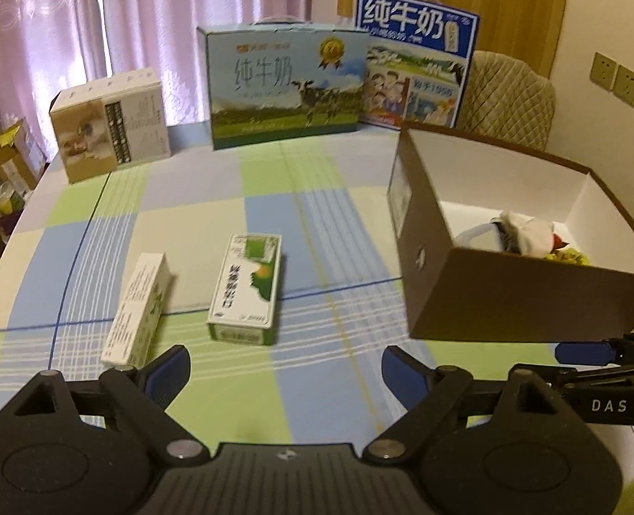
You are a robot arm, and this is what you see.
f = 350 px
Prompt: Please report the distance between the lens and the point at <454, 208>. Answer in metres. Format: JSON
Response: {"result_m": 0.484}

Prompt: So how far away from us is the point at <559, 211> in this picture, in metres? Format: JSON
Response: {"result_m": 0.481}

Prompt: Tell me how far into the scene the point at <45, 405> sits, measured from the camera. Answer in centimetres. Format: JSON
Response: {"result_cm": 6.5}

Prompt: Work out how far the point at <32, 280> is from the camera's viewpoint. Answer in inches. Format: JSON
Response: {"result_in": 12.3}

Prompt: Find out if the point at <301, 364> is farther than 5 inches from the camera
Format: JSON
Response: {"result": true}

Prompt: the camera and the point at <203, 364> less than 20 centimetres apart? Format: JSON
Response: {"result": false}

